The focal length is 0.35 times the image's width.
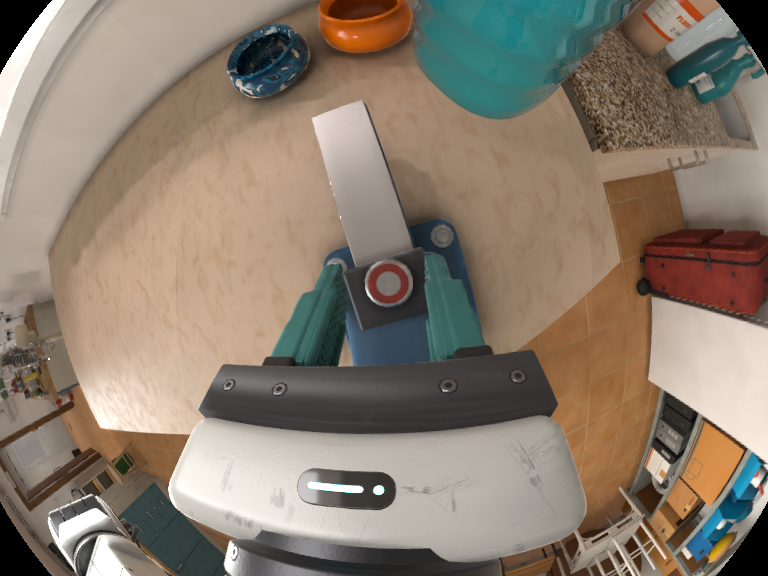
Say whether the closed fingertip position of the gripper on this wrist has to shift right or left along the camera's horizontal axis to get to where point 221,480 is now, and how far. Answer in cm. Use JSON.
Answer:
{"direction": "left", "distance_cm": 3.6}

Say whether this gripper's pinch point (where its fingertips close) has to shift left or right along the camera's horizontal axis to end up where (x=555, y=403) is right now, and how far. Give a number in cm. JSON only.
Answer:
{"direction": "right", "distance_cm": 3.9}

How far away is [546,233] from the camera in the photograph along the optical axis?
277 millimetres

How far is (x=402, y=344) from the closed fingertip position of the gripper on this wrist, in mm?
50

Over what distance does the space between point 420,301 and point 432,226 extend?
0.366 feet

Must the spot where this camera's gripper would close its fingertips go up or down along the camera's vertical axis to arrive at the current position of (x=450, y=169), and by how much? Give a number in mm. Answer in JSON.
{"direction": "up", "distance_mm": 132}

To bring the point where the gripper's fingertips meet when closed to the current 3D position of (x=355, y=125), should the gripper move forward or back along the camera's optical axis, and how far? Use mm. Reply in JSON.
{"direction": "forward", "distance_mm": 39}

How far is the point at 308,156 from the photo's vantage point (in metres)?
0.290

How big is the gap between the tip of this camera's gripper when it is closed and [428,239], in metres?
0.130

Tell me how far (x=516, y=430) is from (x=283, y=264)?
0.312 m

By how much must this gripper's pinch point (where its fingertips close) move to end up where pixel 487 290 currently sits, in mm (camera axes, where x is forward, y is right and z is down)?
(140, 120, 7)

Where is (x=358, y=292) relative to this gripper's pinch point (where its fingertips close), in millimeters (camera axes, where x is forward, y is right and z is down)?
(33, -19, 8)

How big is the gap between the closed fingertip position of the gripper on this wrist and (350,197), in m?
0.088

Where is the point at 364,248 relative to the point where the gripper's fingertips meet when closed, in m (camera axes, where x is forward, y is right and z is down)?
(0.053, -0.016, -0.027)

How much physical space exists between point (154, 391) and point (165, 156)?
0.459 m

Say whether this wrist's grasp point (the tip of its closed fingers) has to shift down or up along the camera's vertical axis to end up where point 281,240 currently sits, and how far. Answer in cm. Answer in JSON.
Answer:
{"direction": "up", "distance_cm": 5.4}

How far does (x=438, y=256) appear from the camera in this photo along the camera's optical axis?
0.456 ft

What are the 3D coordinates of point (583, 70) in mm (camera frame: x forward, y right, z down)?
(229, 315, -343)

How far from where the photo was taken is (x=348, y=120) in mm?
193

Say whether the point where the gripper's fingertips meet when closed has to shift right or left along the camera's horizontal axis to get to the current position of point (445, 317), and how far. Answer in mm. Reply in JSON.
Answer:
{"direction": "right", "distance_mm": 22}
